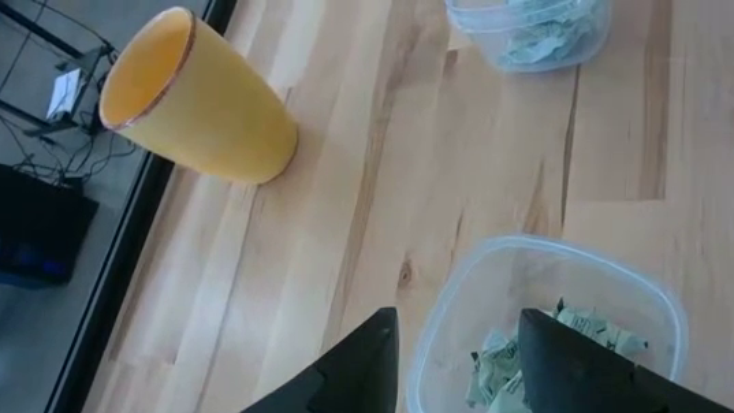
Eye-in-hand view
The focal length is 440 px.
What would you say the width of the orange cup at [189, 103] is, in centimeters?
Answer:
about 7.8 cm
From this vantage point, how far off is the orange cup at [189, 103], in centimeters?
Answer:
about 25.1 cm
